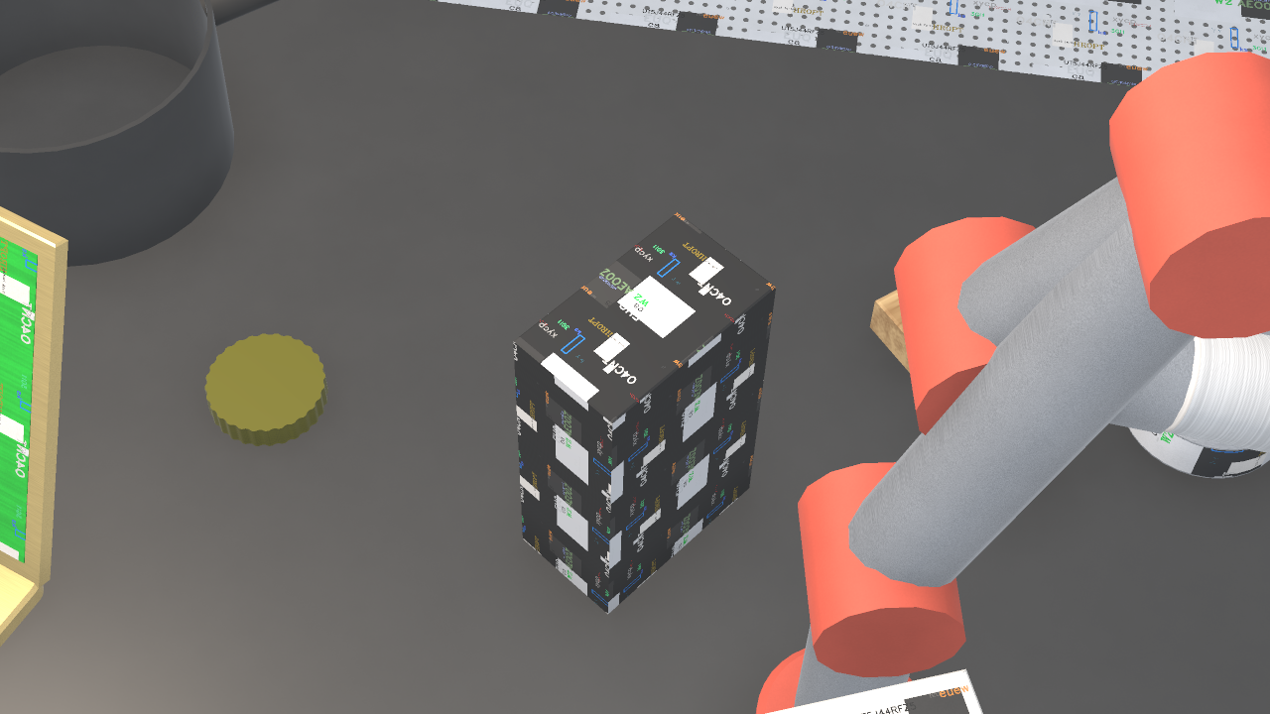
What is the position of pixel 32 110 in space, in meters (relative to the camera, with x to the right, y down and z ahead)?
(-0.344, -0.141, 1.116)

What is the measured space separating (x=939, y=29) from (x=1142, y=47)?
25.9 cm

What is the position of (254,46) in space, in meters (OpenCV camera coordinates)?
(-0.225, -0.184, 1.155)

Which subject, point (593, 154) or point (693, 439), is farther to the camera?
point (593, 154)

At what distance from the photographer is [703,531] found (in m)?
0.970

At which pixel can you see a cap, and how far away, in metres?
[266, 390], 0.996 metres

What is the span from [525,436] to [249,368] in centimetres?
19.4

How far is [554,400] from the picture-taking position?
834 millimetres

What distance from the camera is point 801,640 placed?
0.936 m

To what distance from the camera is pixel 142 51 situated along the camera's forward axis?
1.145m

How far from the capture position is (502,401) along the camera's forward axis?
101.2cm

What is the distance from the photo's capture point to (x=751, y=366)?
2.900ft

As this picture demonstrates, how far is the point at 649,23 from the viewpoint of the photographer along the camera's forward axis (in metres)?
2.491

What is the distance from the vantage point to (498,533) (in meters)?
0.966

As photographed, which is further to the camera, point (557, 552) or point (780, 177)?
point (780, 177)

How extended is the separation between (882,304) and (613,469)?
0.800 ft

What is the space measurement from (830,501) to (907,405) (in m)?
0.267
